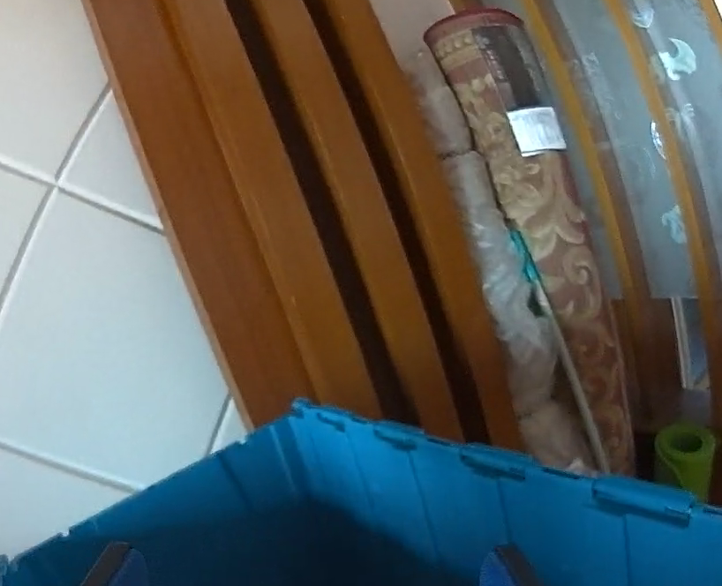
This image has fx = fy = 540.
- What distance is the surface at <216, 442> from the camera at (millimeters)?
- 889 mm, roughly.
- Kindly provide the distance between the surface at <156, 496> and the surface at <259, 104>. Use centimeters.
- Best guess: 59.5 cm.
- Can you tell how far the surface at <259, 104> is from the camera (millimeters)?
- Depth: 816 mm.
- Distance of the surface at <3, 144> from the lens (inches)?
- That's 29.2 in.
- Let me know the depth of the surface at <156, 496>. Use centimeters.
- 53.5 cm from the camera.
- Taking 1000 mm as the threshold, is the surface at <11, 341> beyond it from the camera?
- no
